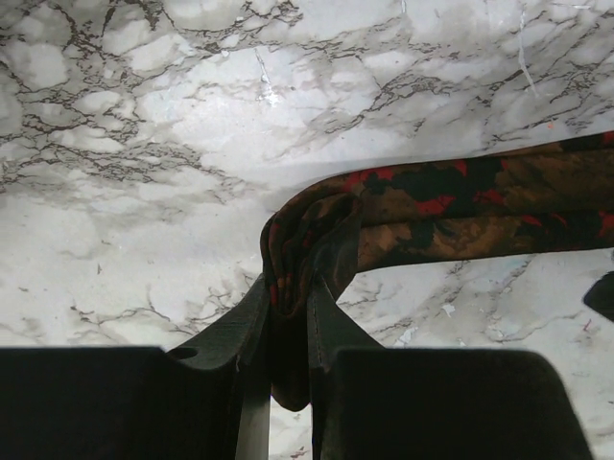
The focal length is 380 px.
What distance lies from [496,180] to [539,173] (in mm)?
22

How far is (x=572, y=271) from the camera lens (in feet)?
0.71

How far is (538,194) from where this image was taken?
0.19 meters

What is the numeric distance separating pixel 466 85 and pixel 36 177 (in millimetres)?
242

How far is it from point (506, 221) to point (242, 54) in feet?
0.53

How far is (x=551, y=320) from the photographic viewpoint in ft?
0.74

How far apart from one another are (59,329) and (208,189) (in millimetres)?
146

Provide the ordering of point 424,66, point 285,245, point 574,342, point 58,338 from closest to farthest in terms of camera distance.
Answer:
1. point 285,245
2. point 424,66
3. point 574,342
4. point 58,338

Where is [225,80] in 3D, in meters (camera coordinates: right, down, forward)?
(-0.043, -0.080, 0.193)

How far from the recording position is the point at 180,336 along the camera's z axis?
245 millimetres

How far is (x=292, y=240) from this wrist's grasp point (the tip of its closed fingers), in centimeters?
1.7

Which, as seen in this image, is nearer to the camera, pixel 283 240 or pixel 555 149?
pixel 283 240

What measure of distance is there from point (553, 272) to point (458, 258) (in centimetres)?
6.1

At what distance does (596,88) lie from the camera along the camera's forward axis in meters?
0.18

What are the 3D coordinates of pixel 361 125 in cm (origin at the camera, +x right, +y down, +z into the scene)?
(2.7, -5.7, 19.6)

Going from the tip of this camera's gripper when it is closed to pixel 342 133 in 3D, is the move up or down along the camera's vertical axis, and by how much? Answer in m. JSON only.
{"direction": "up", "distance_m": 0.072}

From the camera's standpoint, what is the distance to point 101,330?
0.25 m

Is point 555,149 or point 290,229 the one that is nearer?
point 290,229

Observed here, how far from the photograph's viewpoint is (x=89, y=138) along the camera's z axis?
20.6 centimetres

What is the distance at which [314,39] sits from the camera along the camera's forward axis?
0.18 meters

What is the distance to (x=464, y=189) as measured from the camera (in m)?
0.19

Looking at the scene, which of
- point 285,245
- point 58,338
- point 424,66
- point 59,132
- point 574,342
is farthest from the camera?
point 58,338

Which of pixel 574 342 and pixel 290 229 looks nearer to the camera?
pixel 290 229

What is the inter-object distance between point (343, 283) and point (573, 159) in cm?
13.2

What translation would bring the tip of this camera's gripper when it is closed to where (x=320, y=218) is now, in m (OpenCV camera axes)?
(0.011, -0.026, 0.014)

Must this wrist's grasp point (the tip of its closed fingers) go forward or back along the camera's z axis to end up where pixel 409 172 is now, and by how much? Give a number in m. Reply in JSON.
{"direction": "forward", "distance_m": 0.044}

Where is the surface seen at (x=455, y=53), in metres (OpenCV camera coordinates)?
(0.071, -0.089, 0.183)
